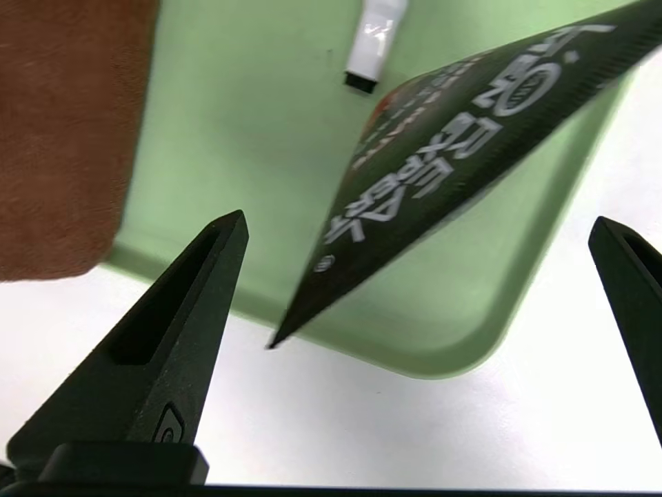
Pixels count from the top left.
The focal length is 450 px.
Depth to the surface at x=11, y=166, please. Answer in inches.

Roughly 6.2in.

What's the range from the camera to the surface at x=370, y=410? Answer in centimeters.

Roughly 21.8cm.

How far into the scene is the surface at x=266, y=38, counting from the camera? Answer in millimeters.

Roughly 183mm.

